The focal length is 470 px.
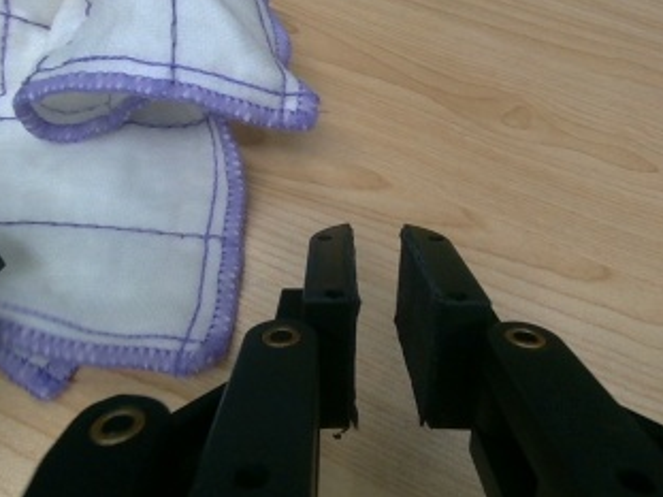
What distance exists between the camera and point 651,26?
231 mm

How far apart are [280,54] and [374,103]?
0.140 feet

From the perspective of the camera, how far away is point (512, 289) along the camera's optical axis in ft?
0.506

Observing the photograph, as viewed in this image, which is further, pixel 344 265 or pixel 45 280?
pixel 45 280

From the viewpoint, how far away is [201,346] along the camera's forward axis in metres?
0.134

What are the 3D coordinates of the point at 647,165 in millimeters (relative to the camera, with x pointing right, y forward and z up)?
(127, 185, 33)

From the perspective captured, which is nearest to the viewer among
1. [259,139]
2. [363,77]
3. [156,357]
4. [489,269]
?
[156,357]

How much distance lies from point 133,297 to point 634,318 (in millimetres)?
161

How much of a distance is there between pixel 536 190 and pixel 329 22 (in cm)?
12.1

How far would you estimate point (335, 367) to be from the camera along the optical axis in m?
0.077

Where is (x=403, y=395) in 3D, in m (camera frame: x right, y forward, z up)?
(0.021, 0.135, -0.043)

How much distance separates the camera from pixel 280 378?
62 millimetres

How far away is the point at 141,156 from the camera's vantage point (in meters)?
0.163

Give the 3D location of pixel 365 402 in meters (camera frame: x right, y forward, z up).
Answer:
(0.010, 0.133, -0.044)

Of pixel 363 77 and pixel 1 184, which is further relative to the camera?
pixel 363 77

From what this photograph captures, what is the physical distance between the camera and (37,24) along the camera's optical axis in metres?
0.181

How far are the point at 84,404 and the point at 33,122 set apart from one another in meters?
0.095

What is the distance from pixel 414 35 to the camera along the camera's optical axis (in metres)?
0.214

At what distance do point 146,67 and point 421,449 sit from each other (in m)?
0.136

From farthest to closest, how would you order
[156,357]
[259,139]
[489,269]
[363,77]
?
[363,77] → [259,139] → [489,269] → [156,357]

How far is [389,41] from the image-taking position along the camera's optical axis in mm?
211

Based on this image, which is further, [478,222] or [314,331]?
[478,222]

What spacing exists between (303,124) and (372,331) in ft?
0.230
